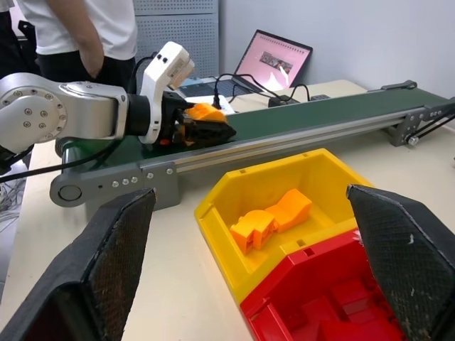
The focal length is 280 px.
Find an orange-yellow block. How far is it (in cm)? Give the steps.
Pixel: (291, 211)
Endpoints: (283, 196), (297, 224)
Span in pixels = sqrt((297 - 283)^2 + (224 - 196)^2) = 31 px
Actual span: about 3.7 cm
Distance from the camera = focal length * actual span / span in pixels = 280 * 3.7 / 31 = 33.4 cm
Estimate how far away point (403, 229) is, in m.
0.071
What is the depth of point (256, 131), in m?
0.406
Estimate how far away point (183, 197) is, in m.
0.386
